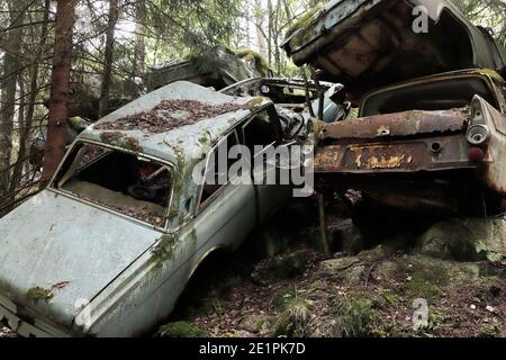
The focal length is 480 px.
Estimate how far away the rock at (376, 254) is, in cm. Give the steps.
Endpoints: (358, 259), (390, 248)
Physical size ≈ 35.4 cm
Apparent size = √((390 - 358)² + (259 - 248)²) = 34 px
Depth = focal length × physical size / apparent size = 480 × 35.4 / 34 = 499.8 cm
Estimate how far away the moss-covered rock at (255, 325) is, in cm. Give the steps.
Endpoints: (241, 322), (270, 325)
Physical size ≈ 26.3 cm
Apparent size = √((270 - 241)² + (325 - 322)²) = 29 px
Depth = focal length × physical size / apparent size = 480 × 26.3 / 29 = 435.3 cm
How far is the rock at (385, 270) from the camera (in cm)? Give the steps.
Endpoints: (371, 273), (395, 273)
Physical size ≈ 22.3 cm
Apparent size = 395 - 371 = 24 px
Depth = focal length × physical size / apparent size = 480 × 22.3 / 24 = 446.0 cm
